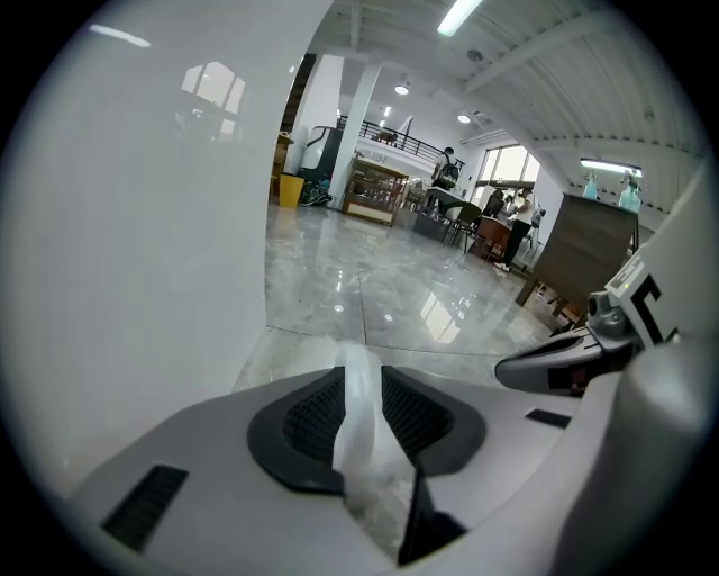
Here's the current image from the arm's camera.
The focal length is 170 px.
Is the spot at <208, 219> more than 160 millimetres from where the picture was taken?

Nope

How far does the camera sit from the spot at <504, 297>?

Somewhere near 84.3 centimetres.

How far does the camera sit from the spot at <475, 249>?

Estimated at 285.6 centimetres.

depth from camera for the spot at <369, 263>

That's 63.3 centimetres.

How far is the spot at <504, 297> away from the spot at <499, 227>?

Estimated: 249.2 centimetres.

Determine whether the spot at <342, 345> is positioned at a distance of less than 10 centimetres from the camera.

Nope

